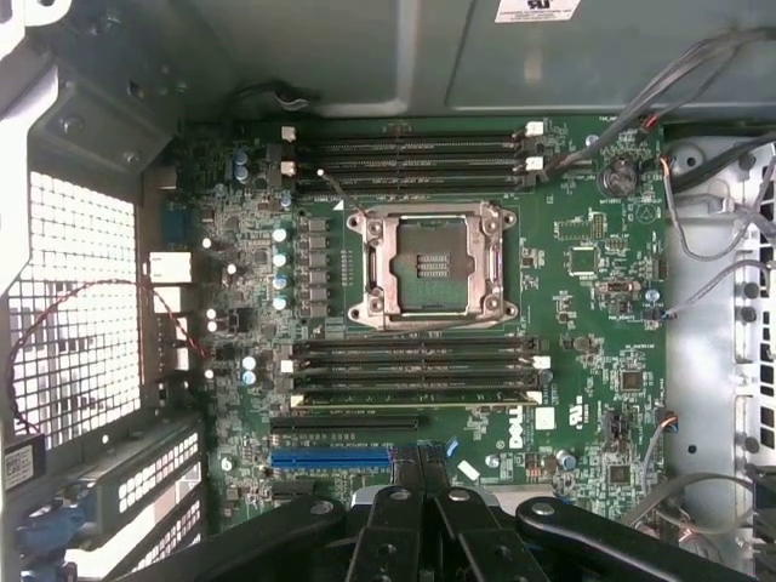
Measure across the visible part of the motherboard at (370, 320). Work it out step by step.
Physical span ≈ 28.5 cm
Opposite edges: (192, 325), (661, 312)
Span in the image = √((661 − 192)² + (325 − 312)²) = 469 px
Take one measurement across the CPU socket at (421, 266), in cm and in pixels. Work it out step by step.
Physical span ≈ 8.4 cm
Opposite edges: (364, 267), (503, 265)
Span in the image = √((503 − 364)² + (267 − 265)²) = 139 px
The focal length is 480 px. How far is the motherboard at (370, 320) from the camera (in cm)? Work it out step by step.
Depth = focal length × physical span / span in the image = 480 × 28.5 / 469 = 29.2 cm
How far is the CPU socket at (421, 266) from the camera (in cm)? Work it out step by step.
Depth = focal length × physical span / span in the image = 480 × 8.4 / 139 = 29.0 cm
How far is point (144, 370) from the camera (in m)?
0.265
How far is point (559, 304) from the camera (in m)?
0.293
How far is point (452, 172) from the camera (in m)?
0.289
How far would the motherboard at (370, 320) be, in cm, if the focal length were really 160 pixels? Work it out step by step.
Depth = focal length × physical span / span in the image = 160 × 28.5 / 469 = 9.7 cm
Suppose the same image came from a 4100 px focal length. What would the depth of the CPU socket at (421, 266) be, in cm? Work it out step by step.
Depth = focal length × physical span / span in the image = 4100 × 8.4 / 139 = 247.8 cm
